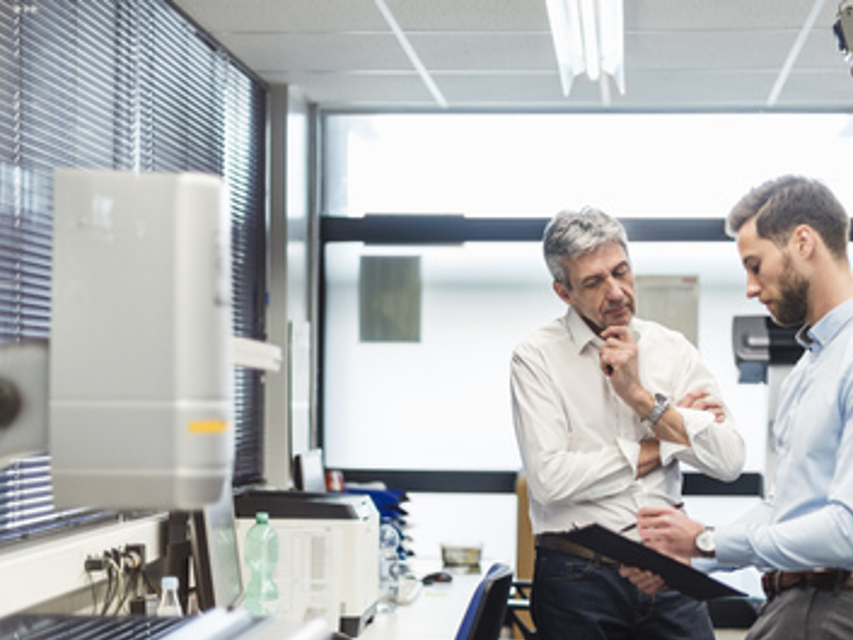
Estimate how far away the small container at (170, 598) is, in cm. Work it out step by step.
Endpoints: (168, 576), (168, 616)
Physical size ≈ 9.0 cm
Size in pixels = 616 − 576 = 40 px
Focal length ≈ 1160 px
Depth = focal length × physical size / size in pixels = 1160 × 9.0 / 40 = 261.0 cm
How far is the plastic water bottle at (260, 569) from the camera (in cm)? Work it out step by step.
Endpoints: (262, 511), (259, 615)
Physical size ≈ 26.1 cm
Size in pixels = √((262 − 259)² + (615 − 511)²) = 104 px
Depth = focal length × physical size / size in pixels = 1160 × 26.1 / 104 = 291.1 cm
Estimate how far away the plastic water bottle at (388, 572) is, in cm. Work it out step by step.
Endpoints: (391, 523), (388, 612)
Physical size ≈ 26.9 cm
Size in pixels = √((391 − 388)² + (612 − 523)²) = 89 px
Depth = focal length × physical size / size in pixels = 1160 × 26.9 / 89 = 350.6 cm
